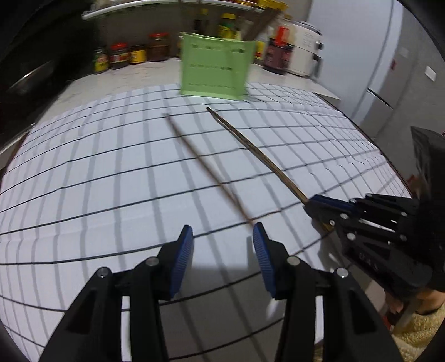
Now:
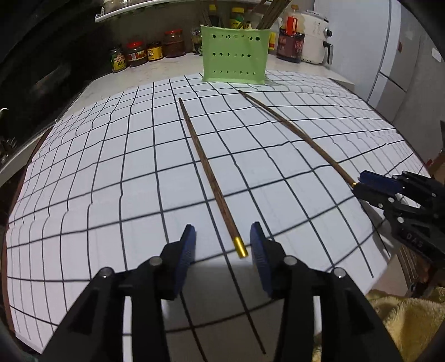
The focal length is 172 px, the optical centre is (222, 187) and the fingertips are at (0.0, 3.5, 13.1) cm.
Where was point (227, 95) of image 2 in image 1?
[198, 114]
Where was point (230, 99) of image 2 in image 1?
[201, 119]
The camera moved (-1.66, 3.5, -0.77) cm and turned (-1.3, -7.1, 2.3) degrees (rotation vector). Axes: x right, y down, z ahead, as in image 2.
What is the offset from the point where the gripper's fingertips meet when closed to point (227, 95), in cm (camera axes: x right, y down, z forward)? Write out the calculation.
Same point in image 1: (198, 114)
Lens distortion: too large to triangulate
Estimated depth ≈ 27.3 cm
Right of the camera ≈ 0.9 cm
Down from the camera ≈ -16.3 cm
From the fingertips = (right, down, depth) - fingertips = (0.9, -16.3, 27.3) - (0.0, 3.5, 13.1) = (0.9, -19.8, 14.2) cm
Would the fingertips close on that exact spot? no
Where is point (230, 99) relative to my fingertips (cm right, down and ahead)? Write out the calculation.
Same point in image 1: (201, 119)
Lens distortion: too large to triangulate
Estimated depth ≈ 26.4 cm
Right of the camera ≈ 1.5 cm
Down from the camera ≈ -15.0 cm
From the fingertips = (right, down, depth) - fingertips = (1.5, -15.0, 26.4) - (0.0, 3.5, 13.1) = (1.5, -18.5, 13.3) cm
Would the fingertips close on that exact spot? no
